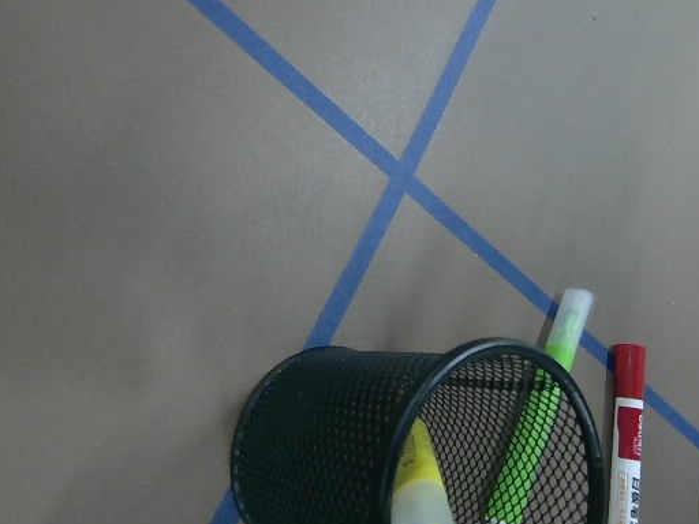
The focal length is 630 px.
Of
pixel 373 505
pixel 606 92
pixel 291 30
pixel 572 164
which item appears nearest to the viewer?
pixel 373 505

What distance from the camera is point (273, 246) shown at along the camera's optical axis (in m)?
0.25

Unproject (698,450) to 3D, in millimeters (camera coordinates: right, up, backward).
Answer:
(226, -123, -407)

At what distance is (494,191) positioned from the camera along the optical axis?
0.32 m

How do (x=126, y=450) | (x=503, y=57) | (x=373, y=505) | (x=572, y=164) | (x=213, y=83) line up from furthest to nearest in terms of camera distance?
(x=572, y=164), (x=503, y=57), (x=213, y=83), (x=126, y=450), (x=373, y=505)

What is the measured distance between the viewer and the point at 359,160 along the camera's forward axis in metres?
0.28

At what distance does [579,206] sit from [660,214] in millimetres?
84

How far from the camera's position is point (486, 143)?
32.4 cm

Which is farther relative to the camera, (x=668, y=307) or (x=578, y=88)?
(x=668, y=307)

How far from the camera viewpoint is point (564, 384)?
0.20 metres

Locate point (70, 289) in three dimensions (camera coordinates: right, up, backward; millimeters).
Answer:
(-91, -9, -209)

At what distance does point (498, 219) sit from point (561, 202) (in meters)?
0.05

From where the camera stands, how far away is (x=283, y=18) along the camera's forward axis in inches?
10.36

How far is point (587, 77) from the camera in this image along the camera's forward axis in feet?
1.24

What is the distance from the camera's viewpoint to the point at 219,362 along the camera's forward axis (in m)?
0.23

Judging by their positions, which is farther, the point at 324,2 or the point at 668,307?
the point at 668,307

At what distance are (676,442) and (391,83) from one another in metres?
0.29

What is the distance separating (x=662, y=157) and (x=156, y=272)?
346 millimetres

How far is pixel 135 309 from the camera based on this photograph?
0.22m

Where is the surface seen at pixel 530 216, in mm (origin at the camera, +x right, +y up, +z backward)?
(97, 25, -338)

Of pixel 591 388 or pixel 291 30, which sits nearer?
pixel 291 30

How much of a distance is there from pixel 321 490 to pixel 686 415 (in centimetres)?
30.8

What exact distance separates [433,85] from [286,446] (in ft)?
0.61
